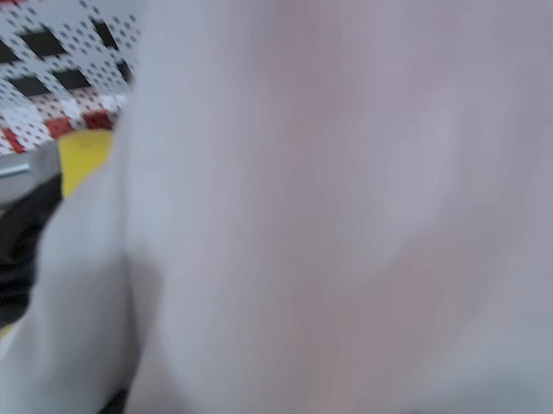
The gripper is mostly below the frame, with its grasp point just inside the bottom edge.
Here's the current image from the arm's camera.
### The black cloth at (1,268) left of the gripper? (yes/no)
yes

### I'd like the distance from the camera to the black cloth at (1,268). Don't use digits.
sixteen centimetres

